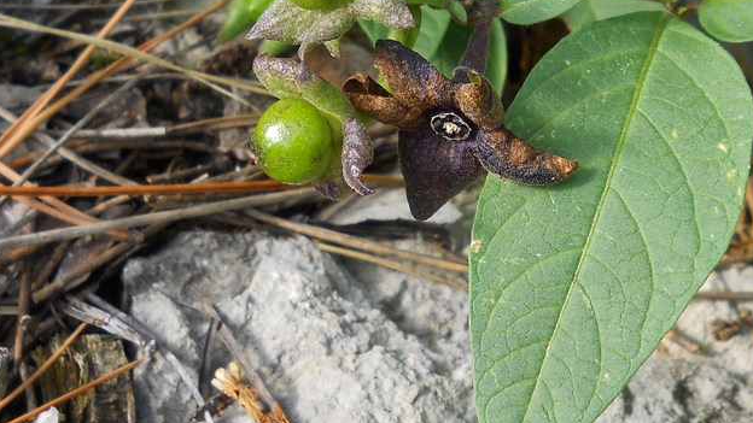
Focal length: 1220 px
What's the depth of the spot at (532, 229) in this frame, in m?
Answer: 0.188
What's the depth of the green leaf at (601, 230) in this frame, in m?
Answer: 0.188
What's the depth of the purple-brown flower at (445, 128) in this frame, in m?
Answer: 0.192
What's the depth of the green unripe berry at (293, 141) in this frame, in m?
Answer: 0.188
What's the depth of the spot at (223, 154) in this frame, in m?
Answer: 0.240
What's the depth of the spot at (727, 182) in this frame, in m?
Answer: 0.189
